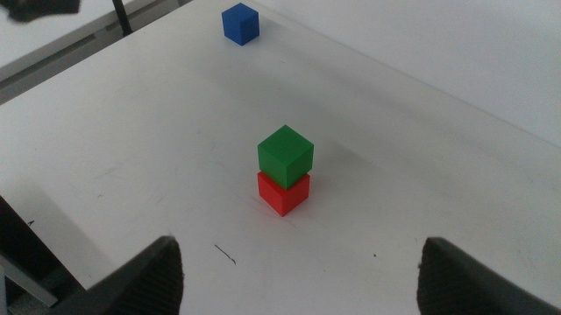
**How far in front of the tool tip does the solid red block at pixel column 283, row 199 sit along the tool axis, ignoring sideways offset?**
about 14.1 inches

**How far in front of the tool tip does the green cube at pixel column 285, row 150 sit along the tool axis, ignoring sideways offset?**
about 13.7 inches

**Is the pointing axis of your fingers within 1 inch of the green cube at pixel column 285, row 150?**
no

